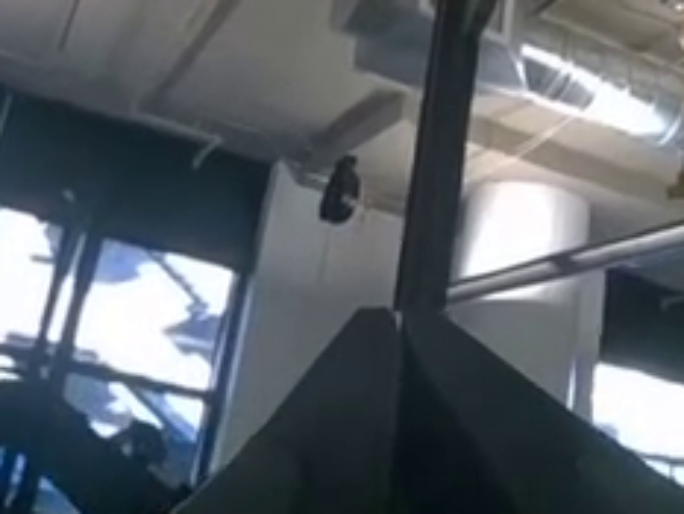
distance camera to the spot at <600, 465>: 0.2 ft
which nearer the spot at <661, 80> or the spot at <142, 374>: the spot at <661, 80>
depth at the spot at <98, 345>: 14.3 ft
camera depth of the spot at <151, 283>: 14.8 ft
